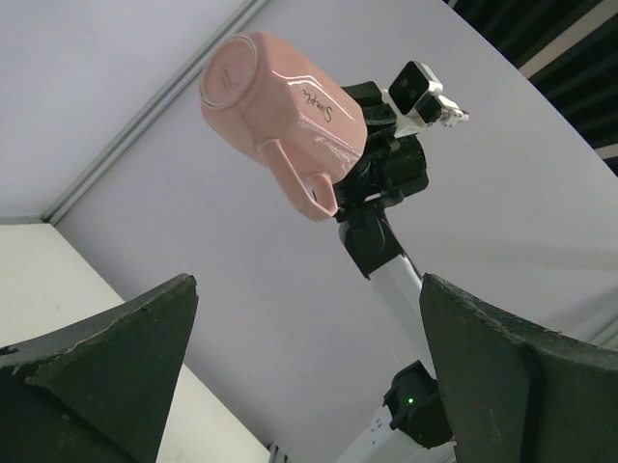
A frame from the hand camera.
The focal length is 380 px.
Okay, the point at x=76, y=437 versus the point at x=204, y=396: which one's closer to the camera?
I'd say the point at x=76, y=437.
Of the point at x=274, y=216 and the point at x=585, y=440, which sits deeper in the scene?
I think the point at x=274, y=216.
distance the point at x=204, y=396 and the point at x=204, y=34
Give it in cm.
Close to 75.6 cm.
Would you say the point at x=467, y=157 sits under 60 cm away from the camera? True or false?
false
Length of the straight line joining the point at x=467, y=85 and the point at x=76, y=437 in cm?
About 85.5 cm, straight-line.
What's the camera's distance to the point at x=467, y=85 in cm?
That's 76.4 cm.
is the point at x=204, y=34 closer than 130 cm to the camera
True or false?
true
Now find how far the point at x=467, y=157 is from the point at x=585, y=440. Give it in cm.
Approximately 78.8 cm.
